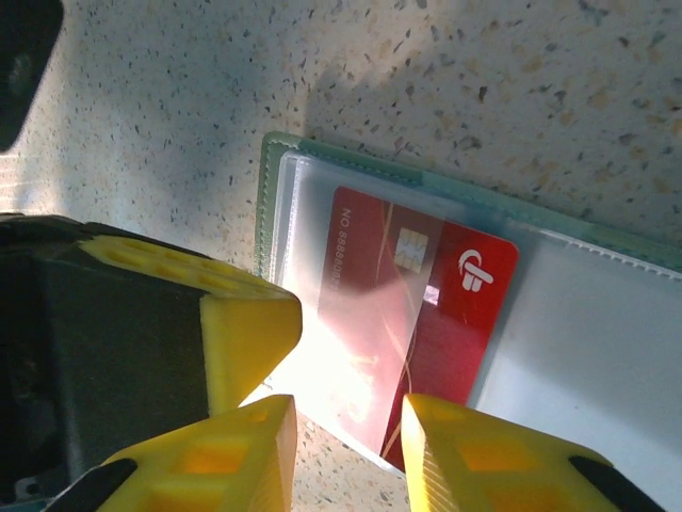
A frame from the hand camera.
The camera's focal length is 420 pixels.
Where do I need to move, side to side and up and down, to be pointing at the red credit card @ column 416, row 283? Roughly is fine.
0.02 metres right and 0.01 metres up, then it's aligned.
